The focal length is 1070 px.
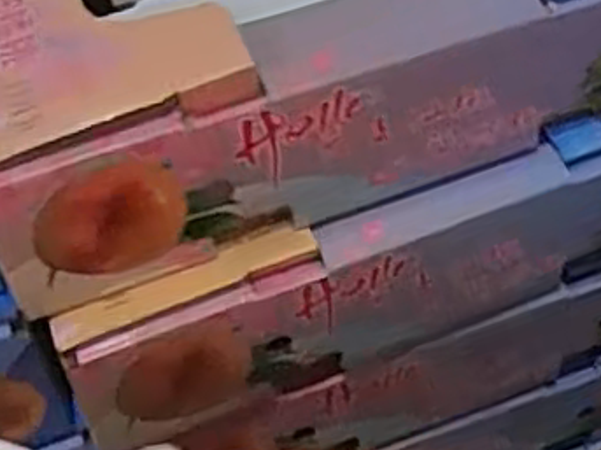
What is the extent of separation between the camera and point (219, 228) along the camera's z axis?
0.54 metres

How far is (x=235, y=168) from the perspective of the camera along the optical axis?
20.04 inches

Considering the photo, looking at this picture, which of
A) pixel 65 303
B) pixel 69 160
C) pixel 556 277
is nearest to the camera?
pixel 69 160

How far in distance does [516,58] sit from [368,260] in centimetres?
12.6

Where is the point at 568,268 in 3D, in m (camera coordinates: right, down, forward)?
(0.157, 0.026, 0.623)

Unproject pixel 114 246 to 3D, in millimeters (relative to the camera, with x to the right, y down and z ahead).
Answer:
(-87, 9, 515)

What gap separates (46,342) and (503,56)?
0.875 ft

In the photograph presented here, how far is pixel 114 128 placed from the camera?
476 millimetres

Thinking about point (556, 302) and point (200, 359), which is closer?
point (200, 359)

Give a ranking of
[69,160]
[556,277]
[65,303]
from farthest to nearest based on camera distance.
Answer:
[556,277], [65,303], [69,160]

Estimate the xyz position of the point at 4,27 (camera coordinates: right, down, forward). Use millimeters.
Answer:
(-150, -101, 549)

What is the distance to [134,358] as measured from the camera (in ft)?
1.75

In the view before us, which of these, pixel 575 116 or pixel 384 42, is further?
pixel 575 116

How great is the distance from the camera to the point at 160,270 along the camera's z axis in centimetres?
53.8

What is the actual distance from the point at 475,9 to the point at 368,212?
12.1cm

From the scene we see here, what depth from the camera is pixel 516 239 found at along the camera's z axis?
1.898 feet

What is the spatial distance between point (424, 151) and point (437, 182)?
0.03 m

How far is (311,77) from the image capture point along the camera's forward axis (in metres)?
0.49

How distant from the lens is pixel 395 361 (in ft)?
2.04

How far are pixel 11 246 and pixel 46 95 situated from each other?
70mm

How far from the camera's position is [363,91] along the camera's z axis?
1.652 ft

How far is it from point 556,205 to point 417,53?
0.13 metres

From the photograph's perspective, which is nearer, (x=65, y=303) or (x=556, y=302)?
(x=65, y=303)
